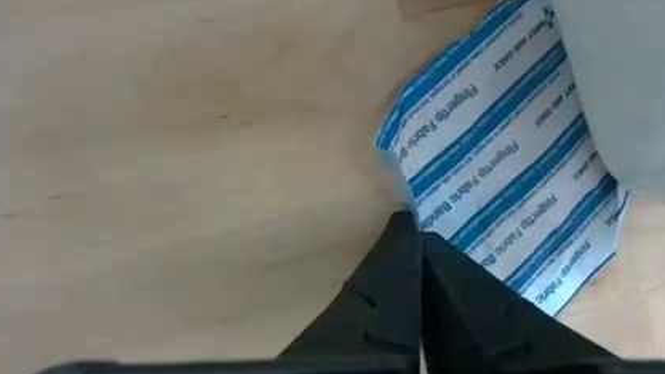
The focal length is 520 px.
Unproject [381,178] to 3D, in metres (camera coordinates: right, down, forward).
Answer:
(0.009, -0.002, 0.094)

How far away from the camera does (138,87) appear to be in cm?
8.3

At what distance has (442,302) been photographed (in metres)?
0.081

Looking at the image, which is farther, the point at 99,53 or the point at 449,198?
the point at 449,198

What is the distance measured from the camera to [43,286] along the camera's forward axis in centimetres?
8.5

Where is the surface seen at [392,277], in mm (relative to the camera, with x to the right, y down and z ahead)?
(10, 14, 82)

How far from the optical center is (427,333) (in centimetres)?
9.0

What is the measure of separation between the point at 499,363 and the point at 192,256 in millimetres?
53

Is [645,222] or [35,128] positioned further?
[645,222]

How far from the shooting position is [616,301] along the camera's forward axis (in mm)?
114

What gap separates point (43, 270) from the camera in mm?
85

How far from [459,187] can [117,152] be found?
2.45 inches

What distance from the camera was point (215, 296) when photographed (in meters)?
0.090

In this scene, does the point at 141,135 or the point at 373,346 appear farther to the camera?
the point at 141,135

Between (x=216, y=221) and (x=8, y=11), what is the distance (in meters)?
0.043

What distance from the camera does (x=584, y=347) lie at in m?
0.061

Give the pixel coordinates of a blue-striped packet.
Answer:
(505, 155)
